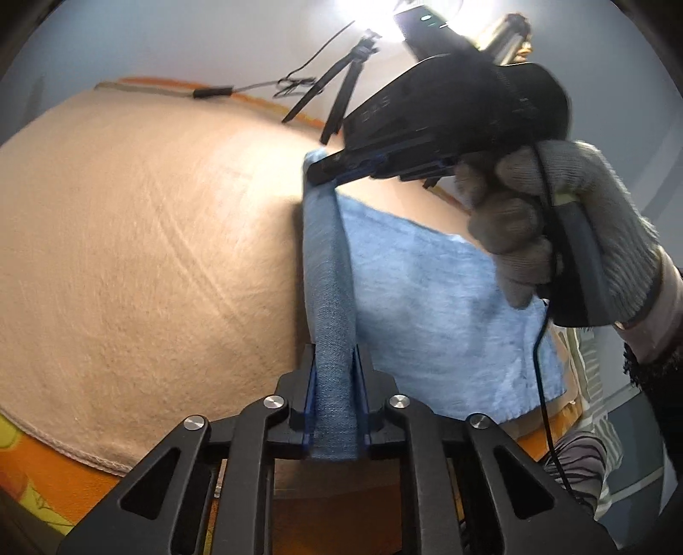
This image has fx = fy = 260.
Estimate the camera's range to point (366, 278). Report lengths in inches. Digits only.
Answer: 7.7
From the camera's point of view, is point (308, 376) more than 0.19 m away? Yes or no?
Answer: No
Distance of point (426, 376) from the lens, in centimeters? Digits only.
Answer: 16.6
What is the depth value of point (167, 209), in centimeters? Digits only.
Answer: 14.4
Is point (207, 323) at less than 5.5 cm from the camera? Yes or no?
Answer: No
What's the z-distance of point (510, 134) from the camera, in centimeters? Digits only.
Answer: 8.4
